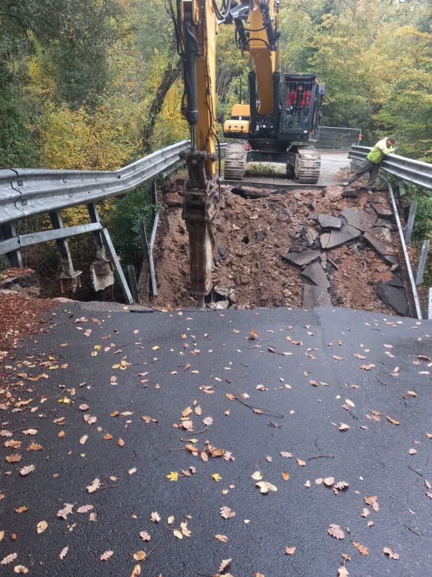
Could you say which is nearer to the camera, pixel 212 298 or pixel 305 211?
pixel 212 298

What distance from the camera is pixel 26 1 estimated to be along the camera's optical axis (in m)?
9.24

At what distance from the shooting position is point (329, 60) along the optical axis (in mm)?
27194

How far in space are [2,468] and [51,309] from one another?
7.98ft

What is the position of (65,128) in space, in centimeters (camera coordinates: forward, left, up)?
(1023, 396, 420)

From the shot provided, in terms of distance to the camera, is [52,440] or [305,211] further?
[305,211]

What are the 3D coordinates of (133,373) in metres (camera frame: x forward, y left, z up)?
(3.77, 0.79, -0.81)

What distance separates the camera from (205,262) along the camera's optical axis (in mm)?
7140

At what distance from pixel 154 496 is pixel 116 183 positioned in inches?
221

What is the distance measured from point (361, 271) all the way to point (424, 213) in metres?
2.32

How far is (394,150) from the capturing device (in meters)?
10.8

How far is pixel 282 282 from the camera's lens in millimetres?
9446

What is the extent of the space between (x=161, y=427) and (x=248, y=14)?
306 inches

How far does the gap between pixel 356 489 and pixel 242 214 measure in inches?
353

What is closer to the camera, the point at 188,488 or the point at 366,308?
the point at 188,488

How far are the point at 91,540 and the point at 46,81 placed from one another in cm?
1679

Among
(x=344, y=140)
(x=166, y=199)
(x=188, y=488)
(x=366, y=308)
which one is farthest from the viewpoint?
(x=344, y=140)

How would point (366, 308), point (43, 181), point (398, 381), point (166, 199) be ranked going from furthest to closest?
1. point (166, 199)
2. point (366, 308)
3. point (43, 181)
4. point (398, 381)

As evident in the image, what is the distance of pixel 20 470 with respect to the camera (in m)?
2.62

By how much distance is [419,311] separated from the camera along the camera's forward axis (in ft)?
25.9

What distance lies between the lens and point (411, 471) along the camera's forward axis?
9.53 feet

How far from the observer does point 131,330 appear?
454 cm

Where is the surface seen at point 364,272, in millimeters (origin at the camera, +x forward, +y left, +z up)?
(9369, -3523, 373)
